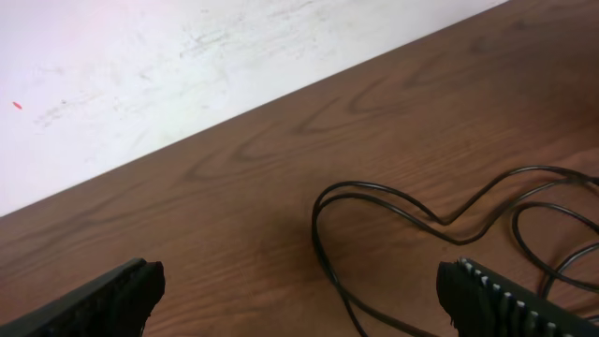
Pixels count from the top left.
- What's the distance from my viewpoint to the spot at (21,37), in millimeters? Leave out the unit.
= 382
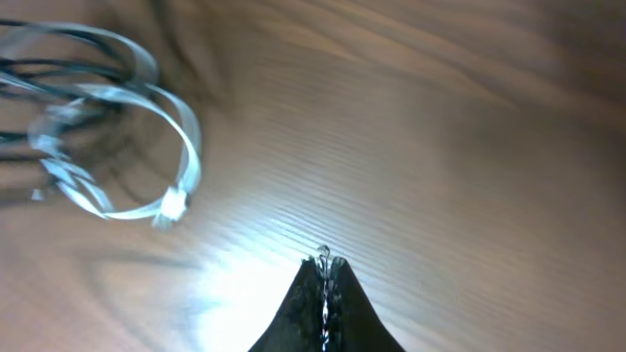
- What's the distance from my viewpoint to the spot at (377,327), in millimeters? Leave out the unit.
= 63
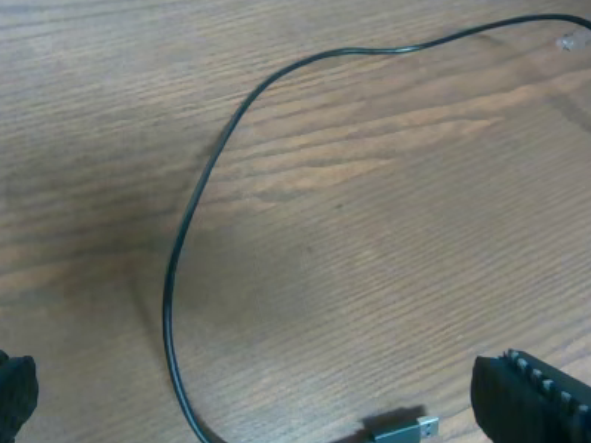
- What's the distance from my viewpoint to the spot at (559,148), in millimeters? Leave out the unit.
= 387
